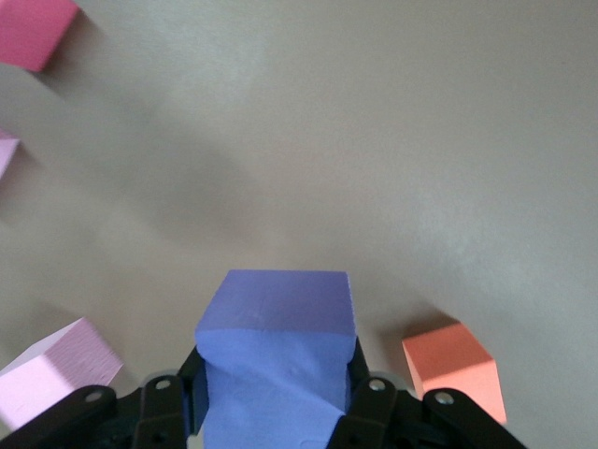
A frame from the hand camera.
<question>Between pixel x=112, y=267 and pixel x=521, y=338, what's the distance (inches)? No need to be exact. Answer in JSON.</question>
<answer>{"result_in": 15}</answer>
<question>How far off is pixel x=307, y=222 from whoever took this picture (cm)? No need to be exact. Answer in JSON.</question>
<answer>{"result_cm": 31}</answer>
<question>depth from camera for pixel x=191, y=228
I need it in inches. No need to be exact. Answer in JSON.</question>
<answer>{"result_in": 12}</answer>
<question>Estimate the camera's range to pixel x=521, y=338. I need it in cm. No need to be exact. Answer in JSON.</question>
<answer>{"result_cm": 35}</answer>
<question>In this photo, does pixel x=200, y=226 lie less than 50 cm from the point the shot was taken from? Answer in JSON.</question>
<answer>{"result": true}</answer>
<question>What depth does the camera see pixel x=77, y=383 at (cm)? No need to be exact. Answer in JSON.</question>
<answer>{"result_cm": 29}</answer>
